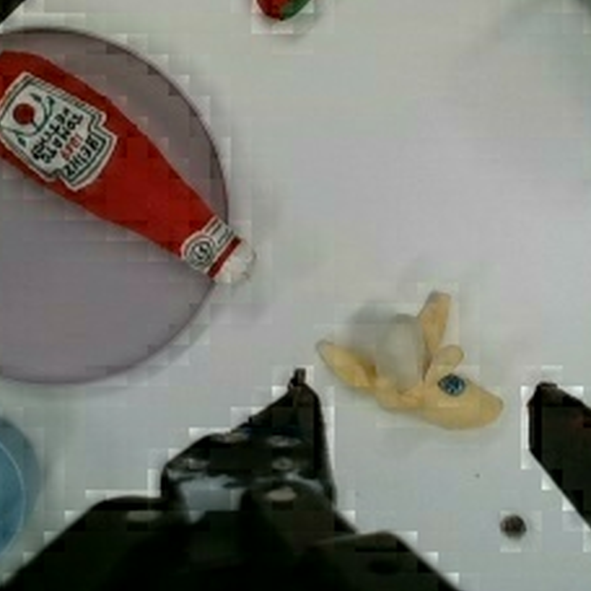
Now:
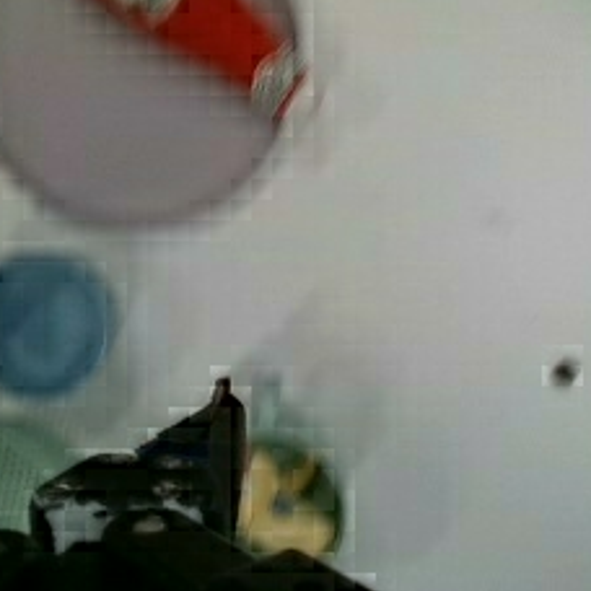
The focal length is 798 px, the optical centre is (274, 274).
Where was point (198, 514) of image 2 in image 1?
on the gripper
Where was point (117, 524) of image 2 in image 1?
on the gripper
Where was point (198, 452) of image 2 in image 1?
on the gripper
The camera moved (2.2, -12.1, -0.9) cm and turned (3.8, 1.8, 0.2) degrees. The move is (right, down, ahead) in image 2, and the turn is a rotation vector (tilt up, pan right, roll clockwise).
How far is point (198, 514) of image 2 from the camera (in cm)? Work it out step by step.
Match in image 1: it moves with the camera, so can't triangulate
Depth by eye ≈ 11.0 cm
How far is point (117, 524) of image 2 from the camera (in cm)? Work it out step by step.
Match in image 1: it moves with the camera, so can't triangulate
Depth by eye ≈ 10.2 cm
